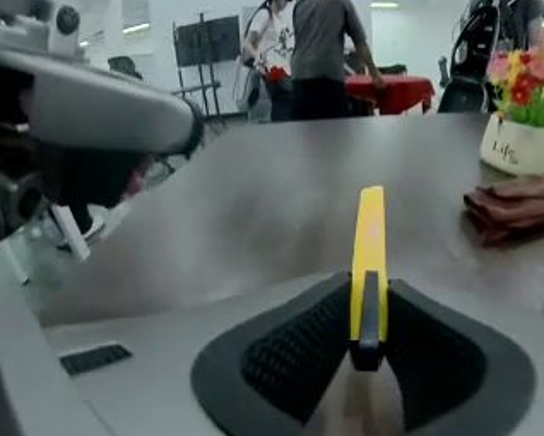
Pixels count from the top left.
Input: Of pixel (426, 262) and pixel (353, 211), which one is farther from the camera?
Output: Pixel (353, 211).
Input: Do you think pixel (243, 16) or pixel (189, 60) is closer to the camera?
Output: Pixel (243, 16).
Input: Camera distance of pixel (279, 141)?
Output: Approx. 555 mm.
